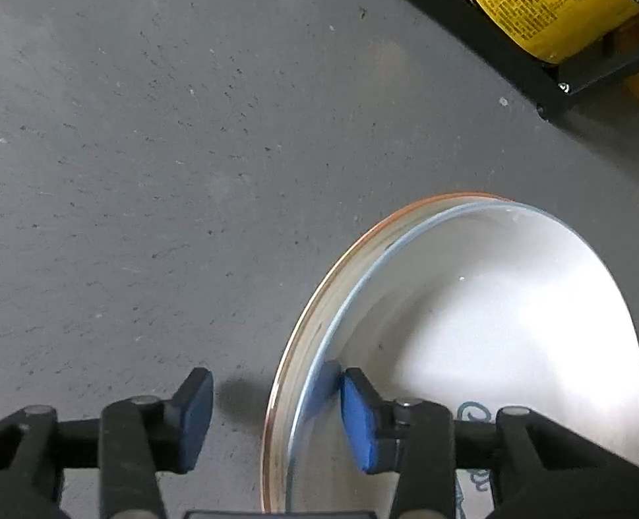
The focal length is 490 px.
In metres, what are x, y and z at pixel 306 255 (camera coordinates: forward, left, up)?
(0.194, 0.005, 0.002)

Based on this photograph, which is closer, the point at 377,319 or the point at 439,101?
the point at 377,319

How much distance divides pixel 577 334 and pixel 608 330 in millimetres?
17

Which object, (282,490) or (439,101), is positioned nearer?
(282,490)

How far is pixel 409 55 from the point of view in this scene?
240 millimetres

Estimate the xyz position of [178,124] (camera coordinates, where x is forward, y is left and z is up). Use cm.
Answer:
(18.0, 5.4, 5.2)

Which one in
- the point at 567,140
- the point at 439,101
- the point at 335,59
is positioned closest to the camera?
the point at 335,59

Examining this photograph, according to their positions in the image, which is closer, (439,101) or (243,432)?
(243,432)

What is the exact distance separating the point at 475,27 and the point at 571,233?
130 millimetres

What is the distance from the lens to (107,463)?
71 millimetres

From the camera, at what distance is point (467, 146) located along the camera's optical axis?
0.24 m

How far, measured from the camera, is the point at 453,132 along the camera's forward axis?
0.24 meters

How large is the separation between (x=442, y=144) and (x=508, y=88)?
80 mm

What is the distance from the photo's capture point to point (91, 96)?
0.545 ft

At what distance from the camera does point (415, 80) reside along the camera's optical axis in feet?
0.78

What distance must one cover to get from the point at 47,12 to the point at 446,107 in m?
0.20

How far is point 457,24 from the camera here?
0.25m

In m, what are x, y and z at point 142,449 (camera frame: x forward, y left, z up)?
(0.078, 0.031, -0.034)

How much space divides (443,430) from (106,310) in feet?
0.39

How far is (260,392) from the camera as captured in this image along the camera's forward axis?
0.581ft

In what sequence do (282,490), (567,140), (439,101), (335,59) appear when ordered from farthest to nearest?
(567,140) > (439,101) > (335,59) > (282,490)

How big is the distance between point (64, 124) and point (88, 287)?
0.205 feet

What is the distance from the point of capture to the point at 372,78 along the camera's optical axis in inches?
8.87
